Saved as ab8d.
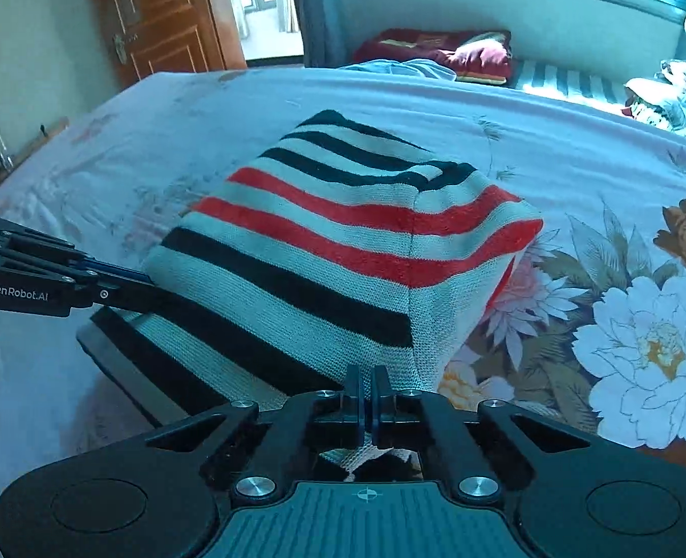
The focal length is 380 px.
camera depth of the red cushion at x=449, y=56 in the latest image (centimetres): 119
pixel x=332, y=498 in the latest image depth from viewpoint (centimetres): 5
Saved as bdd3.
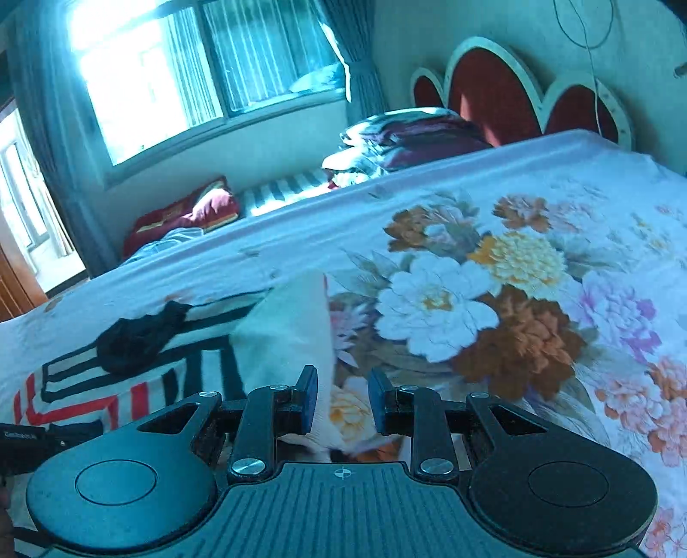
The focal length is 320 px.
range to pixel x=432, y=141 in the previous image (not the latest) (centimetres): 36
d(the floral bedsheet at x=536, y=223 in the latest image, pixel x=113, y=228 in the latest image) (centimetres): 210
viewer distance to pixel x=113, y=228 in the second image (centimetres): 158
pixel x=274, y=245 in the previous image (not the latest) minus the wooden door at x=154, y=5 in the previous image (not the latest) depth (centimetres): -143
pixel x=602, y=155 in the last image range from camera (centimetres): 49
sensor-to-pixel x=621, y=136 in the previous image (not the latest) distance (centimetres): 32
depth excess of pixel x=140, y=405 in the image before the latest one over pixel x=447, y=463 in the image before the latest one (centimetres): 10
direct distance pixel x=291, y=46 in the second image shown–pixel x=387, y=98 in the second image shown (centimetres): 68
